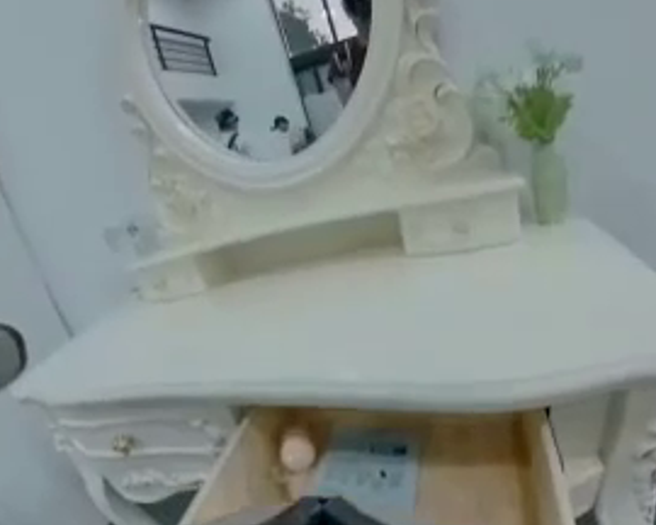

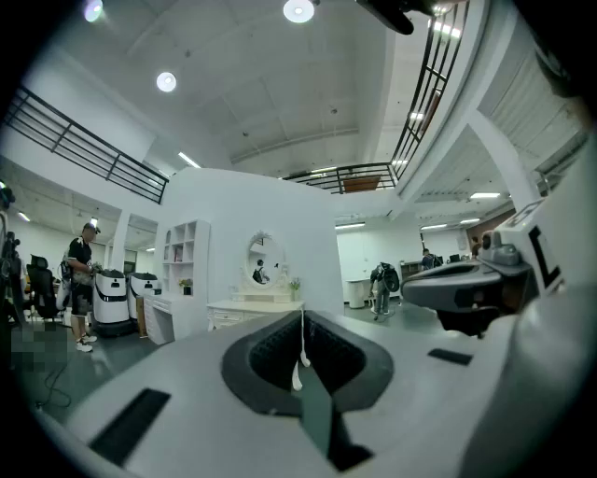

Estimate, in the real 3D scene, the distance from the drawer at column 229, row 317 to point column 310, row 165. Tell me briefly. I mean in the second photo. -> It's about 6.522 m.
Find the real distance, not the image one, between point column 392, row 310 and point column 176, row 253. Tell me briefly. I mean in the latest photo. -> It comes to 4.487 m.
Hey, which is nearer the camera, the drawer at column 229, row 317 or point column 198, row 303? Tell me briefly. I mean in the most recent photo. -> Closer: the drawer at column 229, row 317
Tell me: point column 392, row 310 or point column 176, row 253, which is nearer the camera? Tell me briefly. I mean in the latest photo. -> It's point column 176, row 253.
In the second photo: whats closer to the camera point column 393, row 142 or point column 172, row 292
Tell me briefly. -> Going with point column 172, row 292.
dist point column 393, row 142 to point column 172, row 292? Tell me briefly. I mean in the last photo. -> Approximately 7.250 m.
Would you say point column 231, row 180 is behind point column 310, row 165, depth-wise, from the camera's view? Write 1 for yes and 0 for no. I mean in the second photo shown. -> 0
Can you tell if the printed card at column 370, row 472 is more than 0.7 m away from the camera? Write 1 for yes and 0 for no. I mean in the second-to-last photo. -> 0
